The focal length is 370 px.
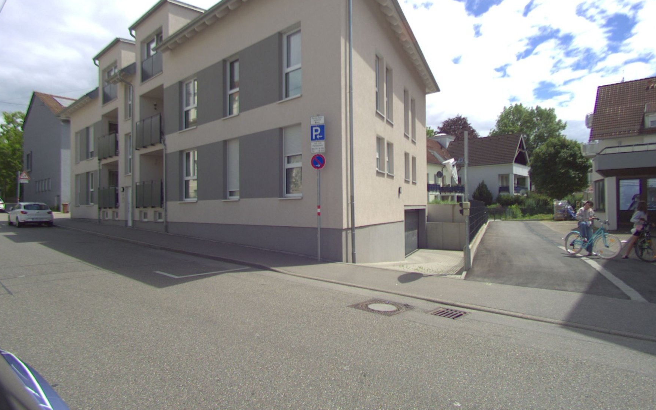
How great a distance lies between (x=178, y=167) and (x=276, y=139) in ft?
21.1

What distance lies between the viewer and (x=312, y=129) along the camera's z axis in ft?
32.3

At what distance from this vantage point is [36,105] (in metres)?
44.4

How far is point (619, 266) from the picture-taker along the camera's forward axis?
774 cm

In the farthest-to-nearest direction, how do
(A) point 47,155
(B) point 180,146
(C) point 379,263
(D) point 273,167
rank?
(A) point 47,155 > (B) point 180,146 > (C) point 379,263 > (D) point 273,167

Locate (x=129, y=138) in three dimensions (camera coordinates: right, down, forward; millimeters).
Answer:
(-10783, -3522, 20145)

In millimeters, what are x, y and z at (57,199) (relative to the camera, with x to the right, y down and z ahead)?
(-26620, -527, 36733)

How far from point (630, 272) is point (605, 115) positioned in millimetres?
34178

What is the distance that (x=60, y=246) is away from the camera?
13.7m

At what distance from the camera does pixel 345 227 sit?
31.8 feet

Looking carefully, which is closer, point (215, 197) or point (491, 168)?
point (215, 197)

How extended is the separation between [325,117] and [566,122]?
69190 mm

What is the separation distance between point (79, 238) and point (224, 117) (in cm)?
918

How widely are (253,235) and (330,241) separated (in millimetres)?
3436

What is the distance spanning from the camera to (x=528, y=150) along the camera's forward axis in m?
52.8

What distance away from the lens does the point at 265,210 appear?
11.8 meters

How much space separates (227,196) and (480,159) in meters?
46.8

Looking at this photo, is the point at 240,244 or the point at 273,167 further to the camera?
the point at 240,244

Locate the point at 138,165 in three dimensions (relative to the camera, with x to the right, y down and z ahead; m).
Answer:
(-9.51, -1.94, 18.68)

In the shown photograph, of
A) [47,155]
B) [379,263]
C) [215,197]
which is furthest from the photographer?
[47,155]

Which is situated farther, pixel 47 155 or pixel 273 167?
pixel 47 155

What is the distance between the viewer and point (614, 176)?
1786 centimetres

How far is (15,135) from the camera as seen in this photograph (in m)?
56.5
